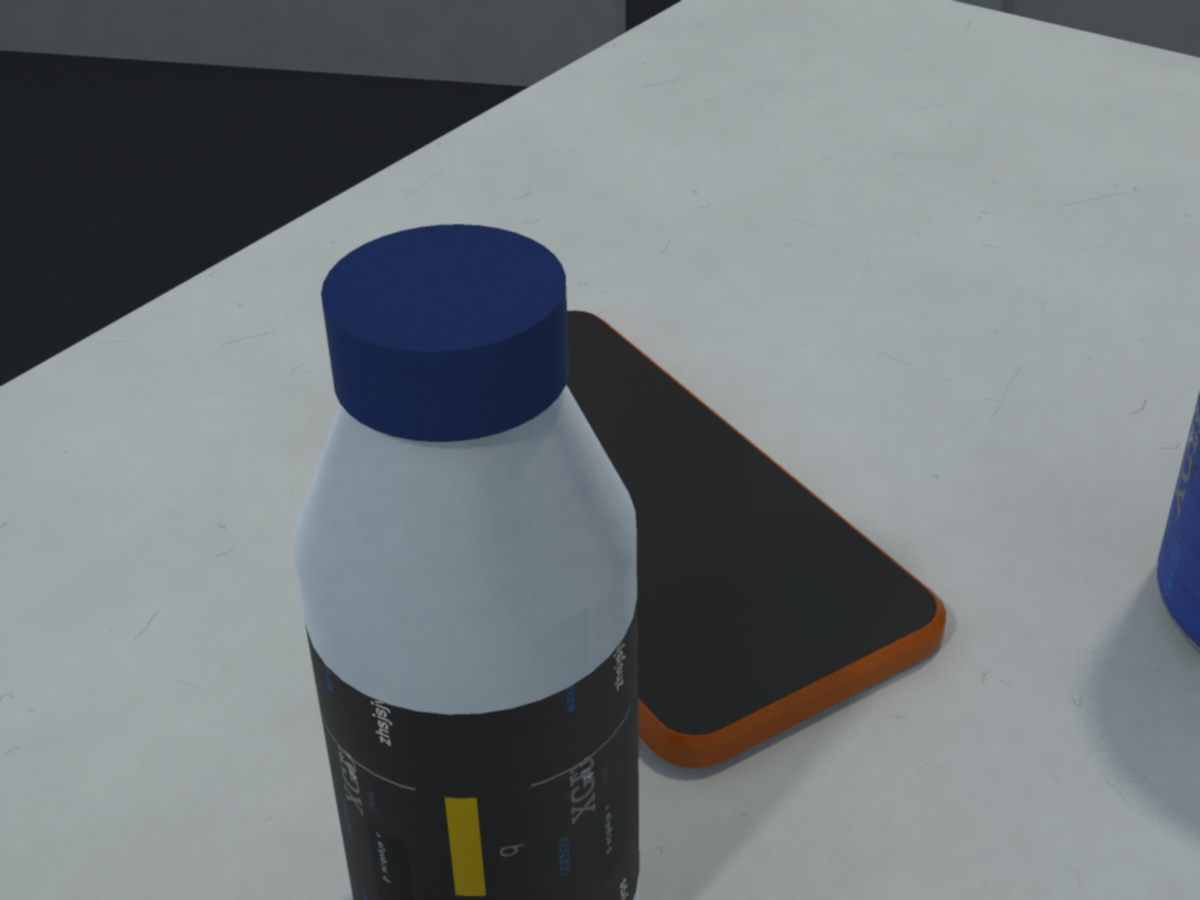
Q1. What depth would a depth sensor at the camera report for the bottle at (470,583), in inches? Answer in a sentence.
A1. In camera coordinates, the bottle at (470,583) has a depth of 7.9in.

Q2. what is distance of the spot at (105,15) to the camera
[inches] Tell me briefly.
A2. The spot at (105,15) sits 111.8in from the camera.

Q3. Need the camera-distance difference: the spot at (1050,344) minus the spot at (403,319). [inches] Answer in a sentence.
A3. The distance from the camera to the spot at (1050,344) minus the distance to the spot at (403,319) comes out to 8.6in.

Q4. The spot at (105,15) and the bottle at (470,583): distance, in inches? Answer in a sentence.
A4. The vector from the spot at (105,15) to the bottle at (470,583) has a length of 113.3in.

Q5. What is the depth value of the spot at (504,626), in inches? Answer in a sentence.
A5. In this image, the depth of the spot at (504,626) is roughly 8.0in.

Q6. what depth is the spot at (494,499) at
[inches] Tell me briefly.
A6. The spot at (494,499) appears at a camera distance of 7.9in.

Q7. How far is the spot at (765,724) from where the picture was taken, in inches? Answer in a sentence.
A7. Along the camera's viewing axis, the spot at (765,724) is 11.9in out.

